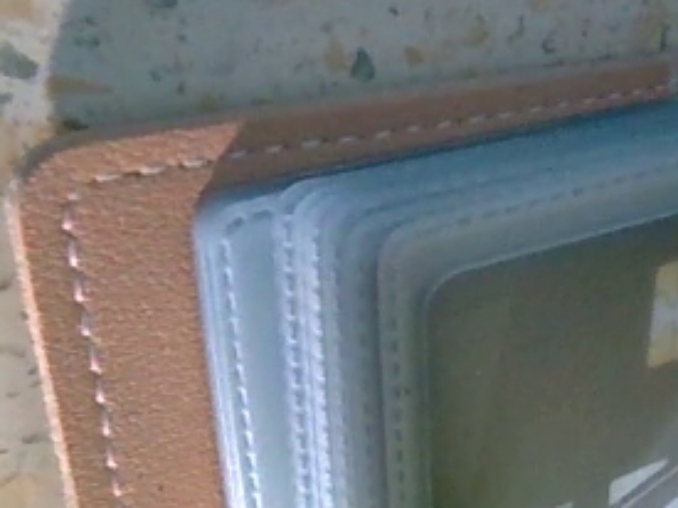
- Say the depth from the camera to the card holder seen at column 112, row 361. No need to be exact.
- 0.08 meters.
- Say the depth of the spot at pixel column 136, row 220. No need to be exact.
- 0.07 meters.
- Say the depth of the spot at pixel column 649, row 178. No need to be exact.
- 0.08 meters.
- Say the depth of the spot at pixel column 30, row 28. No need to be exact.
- 0.07 meters.
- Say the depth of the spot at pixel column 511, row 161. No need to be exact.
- 0.08 meters.
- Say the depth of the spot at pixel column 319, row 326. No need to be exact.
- 0.08 meters.
